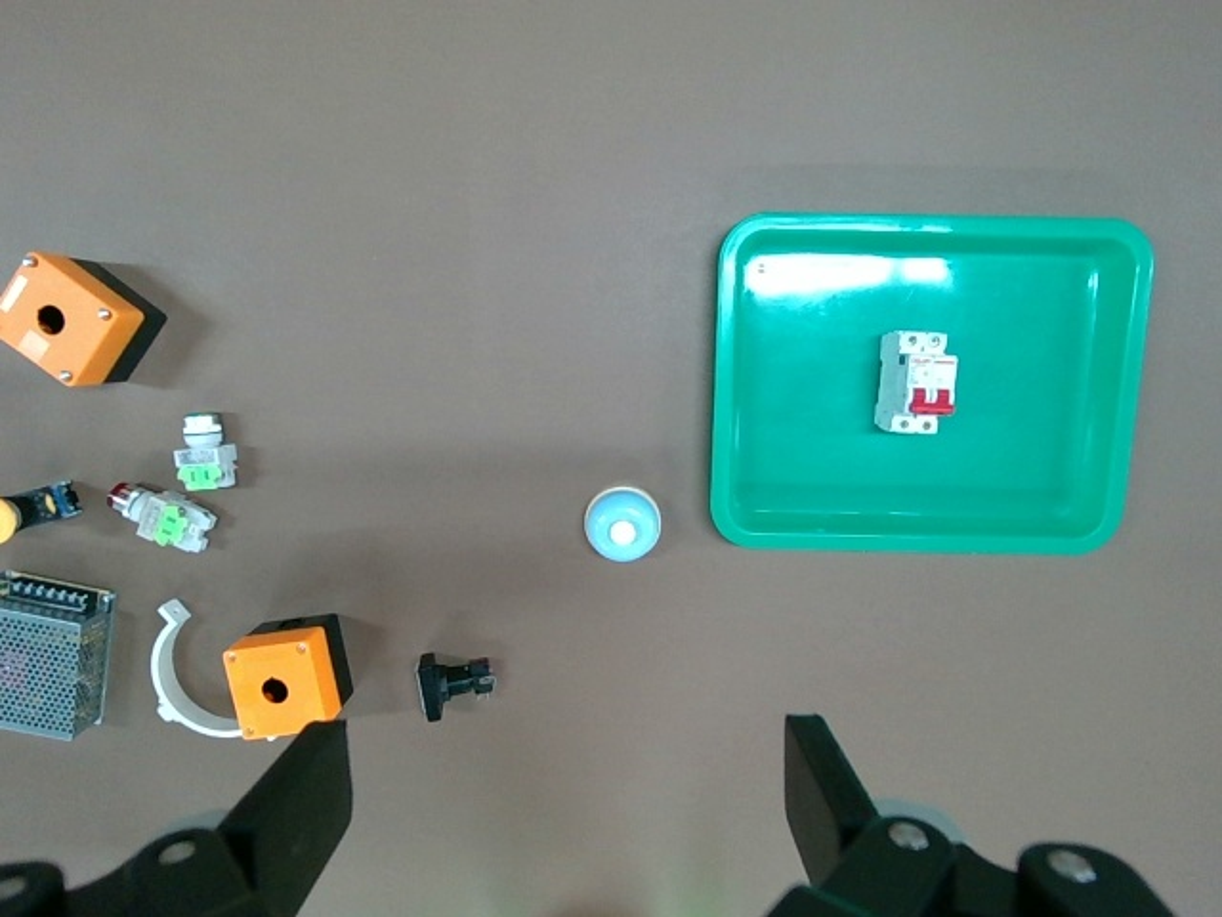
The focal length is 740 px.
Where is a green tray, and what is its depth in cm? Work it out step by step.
Pixel: (917, 535)
Endpoints: (714, 378), (1138, 388)
Apparent size = sqrt((1138 - 714)**2 + (388 - 378)**2) = 424 px
Physical size ~ 33.4 cm
Depth = focal length * physical size / apparent size = 740 * 33.4 / 424 = 58.3 cm
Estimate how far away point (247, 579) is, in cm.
64.6
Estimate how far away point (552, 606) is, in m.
0.64
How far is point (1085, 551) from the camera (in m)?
0.60
